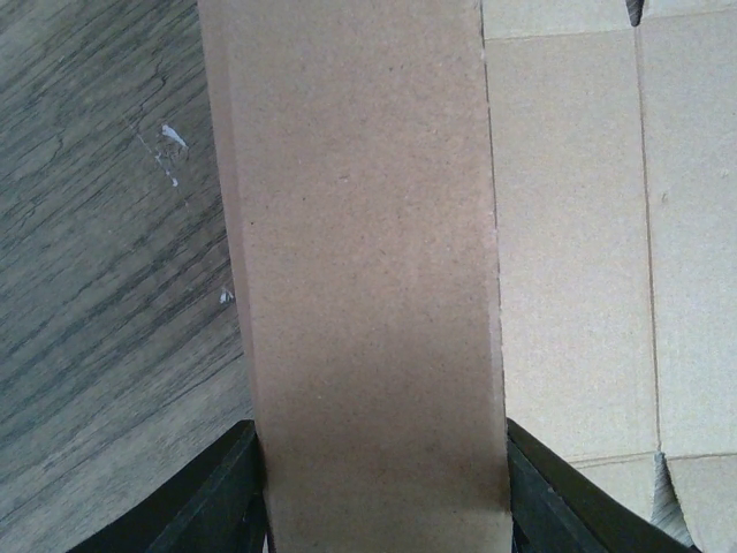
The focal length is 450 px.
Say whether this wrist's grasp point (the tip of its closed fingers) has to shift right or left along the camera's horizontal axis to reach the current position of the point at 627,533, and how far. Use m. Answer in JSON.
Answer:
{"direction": "right", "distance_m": 0.029}

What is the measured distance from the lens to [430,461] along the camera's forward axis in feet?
0.253

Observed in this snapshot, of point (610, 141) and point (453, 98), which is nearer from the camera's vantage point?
point (453, 98)

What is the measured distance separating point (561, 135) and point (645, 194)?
0.137ft

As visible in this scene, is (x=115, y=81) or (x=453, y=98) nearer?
(x=453, y=98)

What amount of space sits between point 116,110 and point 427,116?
0.483 ft

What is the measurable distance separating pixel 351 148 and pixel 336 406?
0.043 m

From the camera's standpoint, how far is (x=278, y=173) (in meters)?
0.073

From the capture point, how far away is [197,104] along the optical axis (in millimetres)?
170

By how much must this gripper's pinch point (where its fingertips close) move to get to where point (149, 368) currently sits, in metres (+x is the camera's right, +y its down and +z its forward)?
(-0.088, -0.001, 0.079)

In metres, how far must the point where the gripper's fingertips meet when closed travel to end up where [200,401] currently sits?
0.106

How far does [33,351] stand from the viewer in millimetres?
172

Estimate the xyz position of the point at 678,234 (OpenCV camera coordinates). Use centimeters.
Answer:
(12.4, -1.9, 18.1)

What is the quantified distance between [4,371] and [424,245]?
0.184 metres

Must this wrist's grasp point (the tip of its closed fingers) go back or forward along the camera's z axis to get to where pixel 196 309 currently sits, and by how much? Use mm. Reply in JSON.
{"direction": "forward", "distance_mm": 79}

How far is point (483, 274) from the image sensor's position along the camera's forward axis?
0.248 ft

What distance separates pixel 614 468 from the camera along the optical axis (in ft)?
0.609

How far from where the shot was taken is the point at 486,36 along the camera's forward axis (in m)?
0.173

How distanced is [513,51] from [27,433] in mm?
240

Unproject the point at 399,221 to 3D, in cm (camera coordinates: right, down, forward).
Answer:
(0.4, -1.0, 7.4)

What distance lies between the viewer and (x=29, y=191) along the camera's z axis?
0.554 feet

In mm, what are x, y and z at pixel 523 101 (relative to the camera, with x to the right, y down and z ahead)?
(59, -70, 175)

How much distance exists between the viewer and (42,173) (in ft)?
0.553

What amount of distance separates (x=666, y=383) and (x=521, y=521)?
0.481ft

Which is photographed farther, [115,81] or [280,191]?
[115,81]
